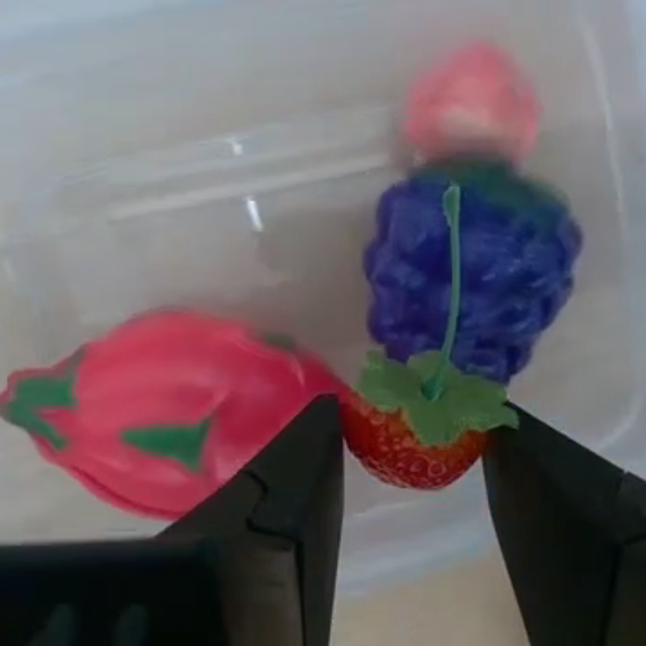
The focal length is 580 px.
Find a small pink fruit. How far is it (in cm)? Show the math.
Location: (471, 104)
Endpoints: (406, 100), (537, 102)
Size in pixels = √((537 − 406)² + (102 − 100)²) = 131 px
True size ≈ 3.2 cm
Distance = focal length × true size ÷ size in pixels = 580 × 3.2 ÷ 131 = 14.2 cm
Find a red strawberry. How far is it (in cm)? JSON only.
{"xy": [411, 445], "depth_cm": 9.1}
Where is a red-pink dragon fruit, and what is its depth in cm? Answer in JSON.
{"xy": [160, 410], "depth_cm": 11.7}
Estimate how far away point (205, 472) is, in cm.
11.9
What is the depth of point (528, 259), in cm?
12.4
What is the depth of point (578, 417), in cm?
17.6
